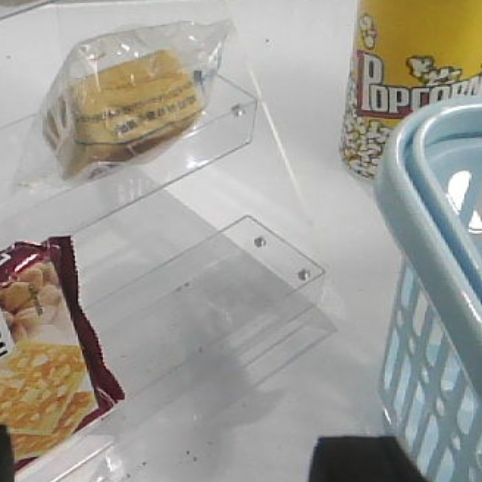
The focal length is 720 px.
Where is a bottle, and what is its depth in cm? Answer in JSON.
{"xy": [423, 43], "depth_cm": 50.2}
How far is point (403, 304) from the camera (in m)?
0.376
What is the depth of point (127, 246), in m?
0.559
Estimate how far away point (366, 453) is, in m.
0.107
